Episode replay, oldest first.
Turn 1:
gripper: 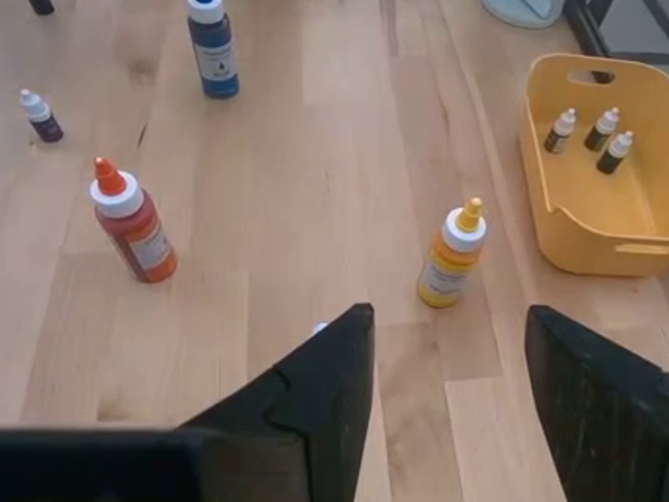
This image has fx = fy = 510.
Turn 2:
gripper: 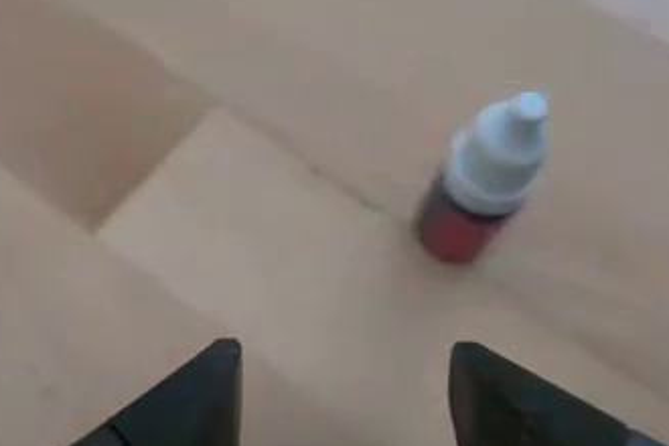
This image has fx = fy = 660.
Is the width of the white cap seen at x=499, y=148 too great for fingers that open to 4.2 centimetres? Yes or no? no
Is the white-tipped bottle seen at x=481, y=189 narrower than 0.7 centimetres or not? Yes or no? no
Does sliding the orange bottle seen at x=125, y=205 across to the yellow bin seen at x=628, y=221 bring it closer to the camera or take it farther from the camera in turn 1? farther
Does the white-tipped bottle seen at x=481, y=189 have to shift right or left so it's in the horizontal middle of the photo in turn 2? left
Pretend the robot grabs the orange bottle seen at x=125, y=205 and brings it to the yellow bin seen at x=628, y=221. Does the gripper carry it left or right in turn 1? right
